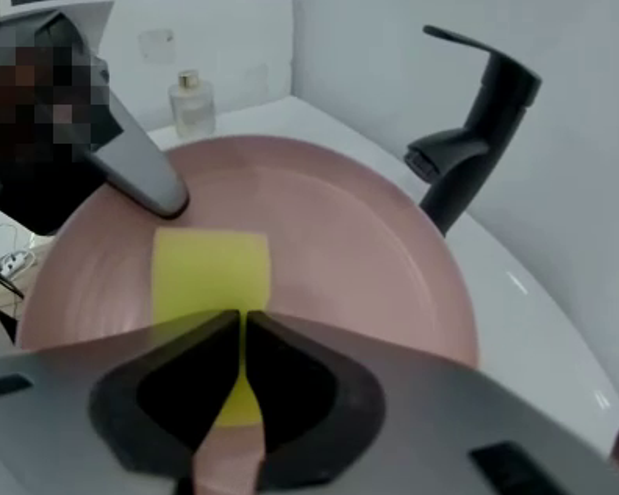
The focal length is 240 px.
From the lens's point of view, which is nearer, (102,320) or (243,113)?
(102,320)

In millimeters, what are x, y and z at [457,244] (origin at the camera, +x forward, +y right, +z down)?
(255, 161, 2)

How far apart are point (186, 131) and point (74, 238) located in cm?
27.4

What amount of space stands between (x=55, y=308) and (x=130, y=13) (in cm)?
41.5

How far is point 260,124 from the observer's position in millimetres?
351

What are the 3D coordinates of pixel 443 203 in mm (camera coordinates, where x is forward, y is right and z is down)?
(217, 126, -36)

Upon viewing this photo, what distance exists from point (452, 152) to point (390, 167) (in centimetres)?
18.0

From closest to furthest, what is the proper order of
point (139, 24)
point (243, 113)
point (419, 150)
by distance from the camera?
point (419, 150)
point (139, 24)
point (243, 113)

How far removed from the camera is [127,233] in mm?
105

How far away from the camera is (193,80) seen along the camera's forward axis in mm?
240

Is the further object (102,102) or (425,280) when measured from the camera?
(425,280)

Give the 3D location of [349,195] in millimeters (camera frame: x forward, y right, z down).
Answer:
(157, 27, -33)

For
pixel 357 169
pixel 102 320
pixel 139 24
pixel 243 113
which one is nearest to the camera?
pixel 102 320

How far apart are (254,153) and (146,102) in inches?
12.62

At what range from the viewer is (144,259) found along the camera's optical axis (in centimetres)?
11.3

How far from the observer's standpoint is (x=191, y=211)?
13.0 cm

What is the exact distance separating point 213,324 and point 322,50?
44.7 centimetres

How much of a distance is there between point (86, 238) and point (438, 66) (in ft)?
1.241

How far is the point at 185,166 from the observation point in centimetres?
12.5

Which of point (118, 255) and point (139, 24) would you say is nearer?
point (118, 255)

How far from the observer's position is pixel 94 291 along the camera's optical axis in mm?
91

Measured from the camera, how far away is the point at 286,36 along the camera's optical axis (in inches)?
12.94

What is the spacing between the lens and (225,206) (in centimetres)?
14.0
